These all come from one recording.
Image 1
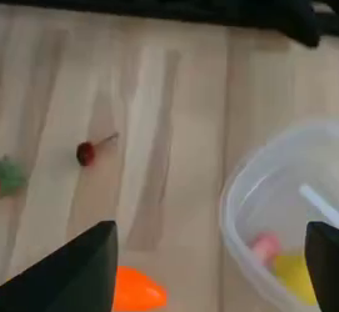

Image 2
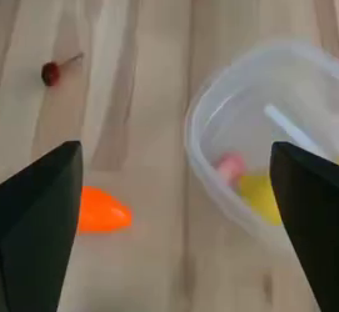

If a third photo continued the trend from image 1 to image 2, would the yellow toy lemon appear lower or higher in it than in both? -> Higher.
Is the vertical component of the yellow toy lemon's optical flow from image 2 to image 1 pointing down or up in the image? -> Down.
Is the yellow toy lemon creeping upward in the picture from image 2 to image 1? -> No.
